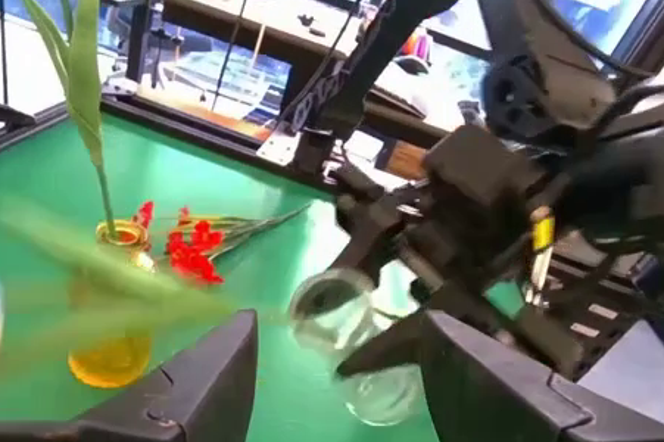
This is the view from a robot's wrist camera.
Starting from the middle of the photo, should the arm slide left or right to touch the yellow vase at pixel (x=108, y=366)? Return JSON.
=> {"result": "left"}
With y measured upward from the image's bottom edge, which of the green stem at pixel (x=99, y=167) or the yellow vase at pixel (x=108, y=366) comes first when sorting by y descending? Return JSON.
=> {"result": "the green stem"}
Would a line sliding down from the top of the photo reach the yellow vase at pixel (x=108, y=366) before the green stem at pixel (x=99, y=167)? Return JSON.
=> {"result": "no"}
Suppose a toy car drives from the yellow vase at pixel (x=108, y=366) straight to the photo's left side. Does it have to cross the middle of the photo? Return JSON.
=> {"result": "no"}
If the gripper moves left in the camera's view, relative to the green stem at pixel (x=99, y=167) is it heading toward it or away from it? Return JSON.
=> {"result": "toward it"}
